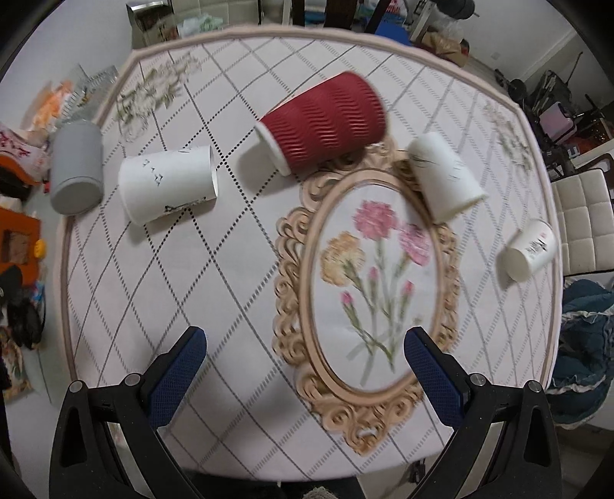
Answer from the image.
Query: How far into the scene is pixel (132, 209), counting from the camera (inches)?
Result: Close to 6.6 inches.
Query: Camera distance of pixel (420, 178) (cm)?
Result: Its depth is about 22.5 centimeters.
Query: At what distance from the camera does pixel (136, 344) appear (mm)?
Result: 206 millimeters.
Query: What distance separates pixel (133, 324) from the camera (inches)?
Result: The camera is 8.2 inches from pixel (133, 324).
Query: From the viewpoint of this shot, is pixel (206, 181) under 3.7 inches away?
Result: no
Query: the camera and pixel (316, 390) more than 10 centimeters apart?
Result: yes
